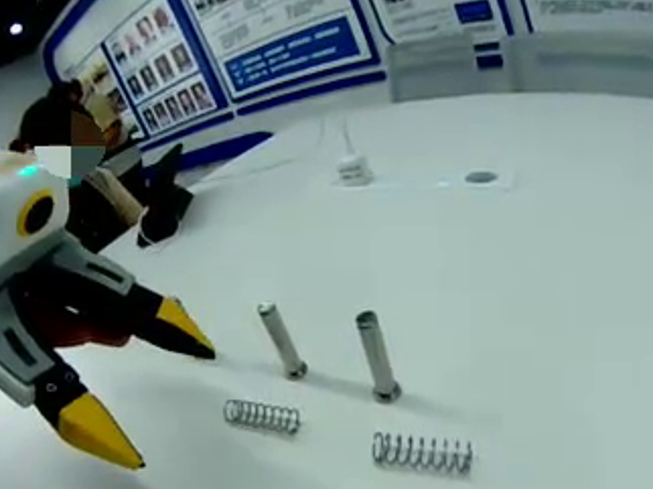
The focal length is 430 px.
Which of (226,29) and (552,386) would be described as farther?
(226,29)

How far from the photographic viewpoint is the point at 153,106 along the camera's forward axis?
335.4 cm

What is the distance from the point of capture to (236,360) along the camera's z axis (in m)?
0.317

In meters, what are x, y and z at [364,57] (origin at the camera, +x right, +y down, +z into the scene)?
(0.227, -1.072, 2.263)

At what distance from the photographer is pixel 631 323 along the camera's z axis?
226mm

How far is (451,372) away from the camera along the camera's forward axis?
0.792ft

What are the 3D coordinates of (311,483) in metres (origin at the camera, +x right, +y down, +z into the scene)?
(-0.006, 0.123, 0.197)

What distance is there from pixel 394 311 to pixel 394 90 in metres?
1.886

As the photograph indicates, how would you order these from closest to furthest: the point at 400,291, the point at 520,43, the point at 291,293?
the point at 400,291 < the point at 291,293 < the point at 520,43

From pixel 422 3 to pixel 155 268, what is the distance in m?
2.000

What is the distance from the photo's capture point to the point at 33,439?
0.989 ft

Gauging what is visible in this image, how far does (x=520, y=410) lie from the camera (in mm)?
200

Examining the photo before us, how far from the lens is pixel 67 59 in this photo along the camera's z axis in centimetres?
358.1

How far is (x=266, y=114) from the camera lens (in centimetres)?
284.6

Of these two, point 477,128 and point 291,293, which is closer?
point 291,293

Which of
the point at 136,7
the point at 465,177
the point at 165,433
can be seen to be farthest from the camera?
the point at 136,7

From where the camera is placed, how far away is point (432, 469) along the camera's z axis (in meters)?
0.185

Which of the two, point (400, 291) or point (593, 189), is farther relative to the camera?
point (593, 189)

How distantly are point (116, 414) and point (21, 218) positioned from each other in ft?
0.661

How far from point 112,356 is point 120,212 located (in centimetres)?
78.9

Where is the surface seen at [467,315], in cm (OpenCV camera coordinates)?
(9.9, 4.6, 28.3)

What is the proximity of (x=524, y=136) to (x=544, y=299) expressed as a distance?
420 millimetres

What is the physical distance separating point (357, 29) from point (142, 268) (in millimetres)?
2065
